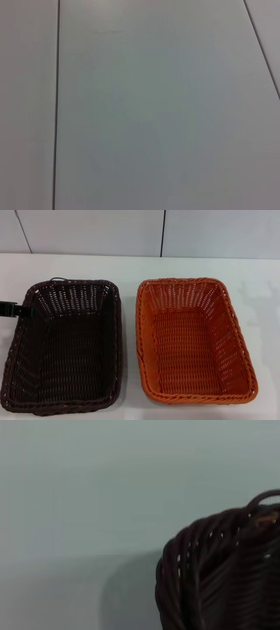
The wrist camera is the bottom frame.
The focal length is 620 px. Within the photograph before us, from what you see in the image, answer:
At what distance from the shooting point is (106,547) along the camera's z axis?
1.426 feet

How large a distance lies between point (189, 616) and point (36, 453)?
0.754 feet

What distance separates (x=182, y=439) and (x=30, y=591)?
17.7cm

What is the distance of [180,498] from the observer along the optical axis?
46.5cm

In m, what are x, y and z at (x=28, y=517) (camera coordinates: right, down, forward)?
(-0.079, -0.005, 0.435)

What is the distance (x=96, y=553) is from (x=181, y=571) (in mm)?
148

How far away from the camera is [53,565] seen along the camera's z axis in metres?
0.420

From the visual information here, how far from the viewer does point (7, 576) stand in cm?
41.0

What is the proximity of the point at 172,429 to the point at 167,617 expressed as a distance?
0.249 metres

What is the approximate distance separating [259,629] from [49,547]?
0.486 feet

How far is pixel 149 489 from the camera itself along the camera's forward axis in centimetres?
46.4

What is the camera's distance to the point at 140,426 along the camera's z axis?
1.623ft

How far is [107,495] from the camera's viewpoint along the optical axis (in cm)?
45.5

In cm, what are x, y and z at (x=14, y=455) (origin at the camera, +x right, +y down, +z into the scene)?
(-9.4, -5.2, 46.0)

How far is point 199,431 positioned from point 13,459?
151mm

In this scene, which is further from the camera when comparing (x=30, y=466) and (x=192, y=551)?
(x=30, y=466)

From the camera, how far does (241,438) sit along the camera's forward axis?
0.505 metres

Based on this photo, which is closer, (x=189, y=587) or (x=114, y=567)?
(x=189, y=587)

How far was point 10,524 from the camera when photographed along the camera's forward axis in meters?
0.429

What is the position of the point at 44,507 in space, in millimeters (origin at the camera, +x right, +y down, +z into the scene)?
(-68, -13, 441)
